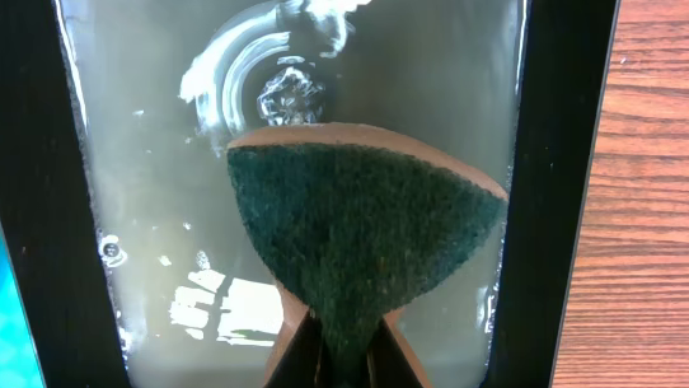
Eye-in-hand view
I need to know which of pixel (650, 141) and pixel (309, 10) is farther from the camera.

pixel (650, 141)

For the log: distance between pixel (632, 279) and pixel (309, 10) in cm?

18.6 cm

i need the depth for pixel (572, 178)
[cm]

13.4 cm

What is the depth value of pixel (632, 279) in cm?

19.2 cm

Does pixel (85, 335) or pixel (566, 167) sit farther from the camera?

pixel (85, 335)

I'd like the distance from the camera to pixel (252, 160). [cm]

8.3 cm

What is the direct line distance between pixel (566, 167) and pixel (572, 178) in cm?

0.5 cm

